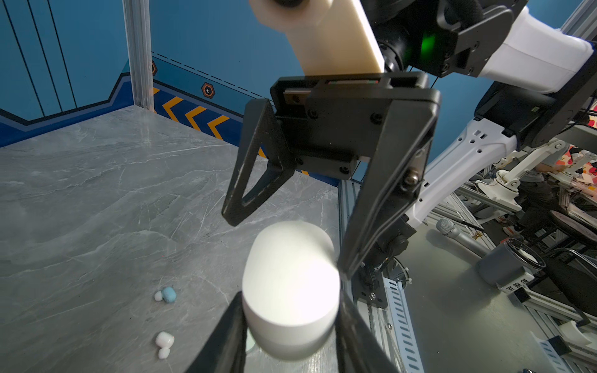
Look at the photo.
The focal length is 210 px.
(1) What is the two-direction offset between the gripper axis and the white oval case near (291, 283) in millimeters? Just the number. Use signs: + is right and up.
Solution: [1, 19]
